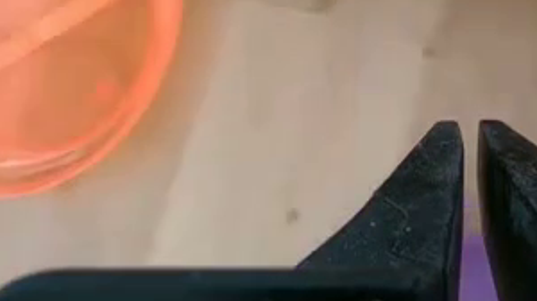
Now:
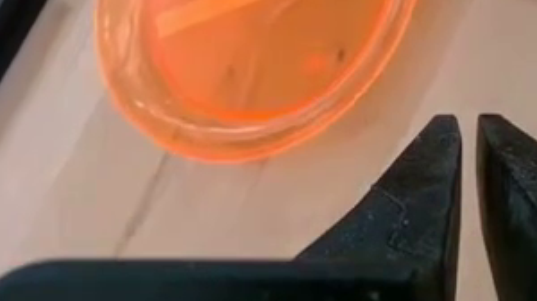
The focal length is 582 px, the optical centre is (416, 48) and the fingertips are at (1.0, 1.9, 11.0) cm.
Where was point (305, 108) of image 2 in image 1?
[98, 131]
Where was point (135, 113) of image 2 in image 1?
out of view
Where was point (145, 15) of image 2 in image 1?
out of view
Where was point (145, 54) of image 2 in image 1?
out of view
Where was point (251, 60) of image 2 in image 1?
[43, 98]
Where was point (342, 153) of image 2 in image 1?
[132, 167]
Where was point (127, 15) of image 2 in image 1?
out of view
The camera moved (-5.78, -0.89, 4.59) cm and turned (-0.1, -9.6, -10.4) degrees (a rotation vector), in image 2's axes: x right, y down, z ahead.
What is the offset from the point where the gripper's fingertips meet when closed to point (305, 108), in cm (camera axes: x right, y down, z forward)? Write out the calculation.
Match in image 1: (98, 131)
Lens distortion: small
Corrected for the turn = (98, 131) rotated by (0.1, 9.6, 10.4) degrees = (206, 78)
Parallax in x = 206 - 305 = -99 px
Pixels from centre = 206 - 416 = -210 px
Depth = (focal length * move right - pixels from centre * move ahead) / parallax = (582 * (-5.78) - (-210) * 4.59) / (-99) = (-3363.96 - (-963.9)) / (-99) = -2400.06 / (-99) = 24.2 cm
Right of the camera = (x - centre x) * depth / focal length = (305 - 416) * 24.2 / 582 = -4.6 cm
Down from the camera = (y - centre y) * depth / focal length = (108 - 48) * 24.2 / 582 = 2.5 cm
Offset = (right, down, depth) - fingertips = (-4.6, 2.5, 24.2) - (1.0, 1.9, 11.0) = (-5.6, 0.6, 13.2) cm
Would closing now pinch that exact spot? no
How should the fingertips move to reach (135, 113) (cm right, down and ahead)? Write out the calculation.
Match in image 1: out of view, so can't triangulate
Depth: about 25.2 cm
Right of the camera: about -12.3 cm
Down from the camera: about 2.9 cm
Offset = (right, down, depth) - fingertips = (-12.3, 2.9, 25.2) - (1.0, 1.9, 11.0) = (-13.3, 1.0, 14.2) cm
Would closing now pinch that exact spot? no
